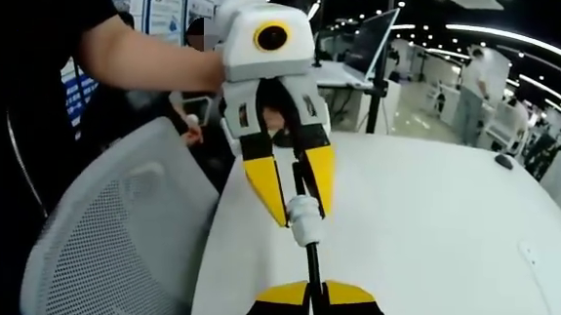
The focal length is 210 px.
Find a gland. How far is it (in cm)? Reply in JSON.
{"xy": [301, 213], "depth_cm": 12.7}
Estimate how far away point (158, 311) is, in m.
0.149
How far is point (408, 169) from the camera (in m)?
0.446
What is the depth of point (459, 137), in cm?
289.2
